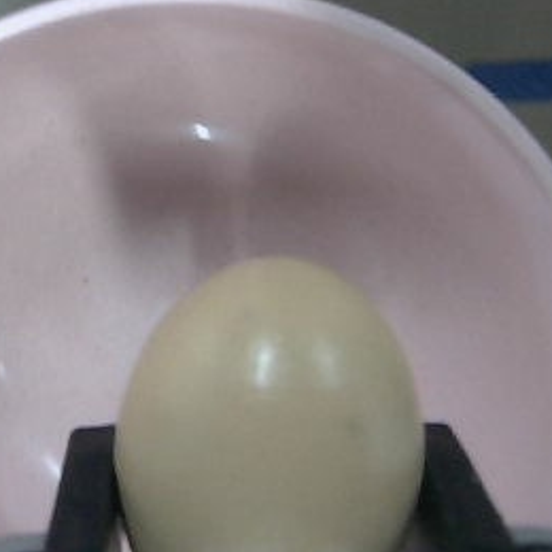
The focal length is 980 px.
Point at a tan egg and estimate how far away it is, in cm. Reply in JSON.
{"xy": [266, 436], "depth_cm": 13.5}
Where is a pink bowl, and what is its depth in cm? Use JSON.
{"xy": [9, 257], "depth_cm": 21.9}
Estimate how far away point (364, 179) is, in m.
0.21
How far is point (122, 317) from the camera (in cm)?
23.0
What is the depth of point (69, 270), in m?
0.23
